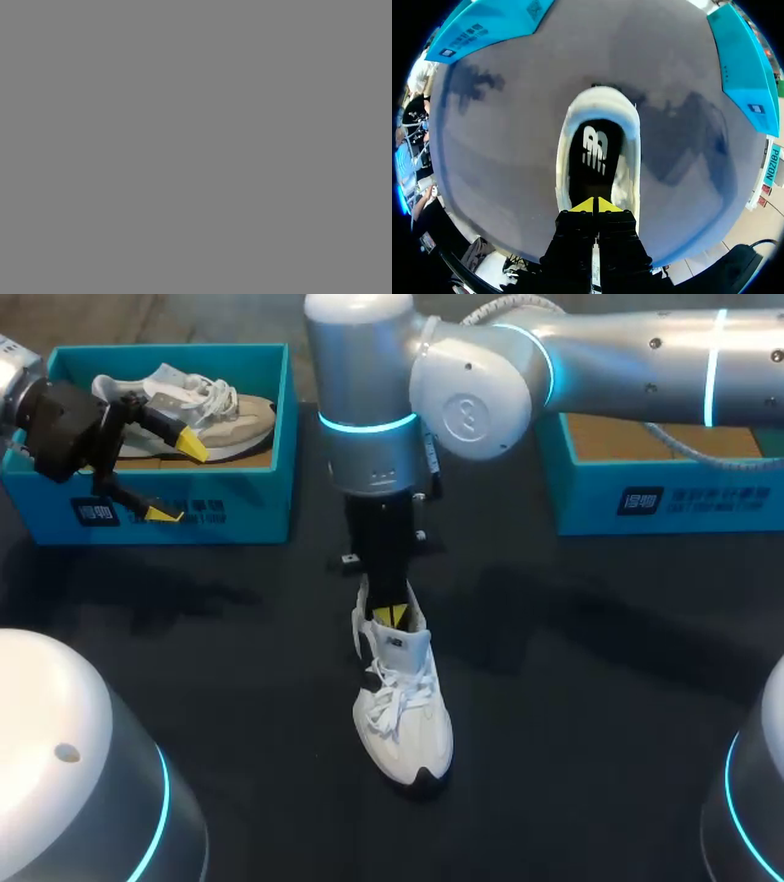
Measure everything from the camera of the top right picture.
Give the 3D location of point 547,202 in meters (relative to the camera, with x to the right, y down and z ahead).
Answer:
(-0.091, 0.096, 0.214)

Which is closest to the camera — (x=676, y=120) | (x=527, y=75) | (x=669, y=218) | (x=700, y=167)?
(x=527, y=75)

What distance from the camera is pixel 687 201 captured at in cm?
22.4

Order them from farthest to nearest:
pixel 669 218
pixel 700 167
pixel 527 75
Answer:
pixel 669 218 > pixel 700 167 > pixel 527 75

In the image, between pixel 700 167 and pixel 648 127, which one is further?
pixel 700 167

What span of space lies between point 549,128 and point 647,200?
21.2 centimetres

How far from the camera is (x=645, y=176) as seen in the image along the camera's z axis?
204 mm

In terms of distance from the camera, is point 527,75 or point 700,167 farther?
point 700,167

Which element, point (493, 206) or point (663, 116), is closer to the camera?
point (663, 116)

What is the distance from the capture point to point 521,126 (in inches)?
7.08

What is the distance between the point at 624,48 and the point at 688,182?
0.278 metres

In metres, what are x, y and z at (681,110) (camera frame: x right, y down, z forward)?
(0.144, -0.068, 0.177)

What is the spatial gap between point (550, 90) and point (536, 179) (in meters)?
0.149

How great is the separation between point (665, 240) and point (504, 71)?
541 mm

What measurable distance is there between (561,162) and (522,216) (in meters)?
0.227

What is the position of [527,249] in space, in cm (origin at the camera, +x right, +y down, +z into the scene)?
(-21.6, 30.8, 26.5)

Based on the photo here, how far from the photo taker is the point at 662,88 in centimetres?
16.9

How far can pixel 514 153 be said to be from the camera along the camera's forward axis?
19.0 centimetres

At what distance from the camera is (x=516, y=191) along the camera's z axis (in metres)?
0.209

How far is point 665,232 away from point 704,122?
0.276 metres

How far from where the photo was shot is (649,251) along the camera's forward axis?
0.269 meters

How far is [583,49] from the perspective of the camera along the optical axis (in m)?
0.153

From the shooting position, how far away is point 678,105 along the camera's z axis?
0.175 meters
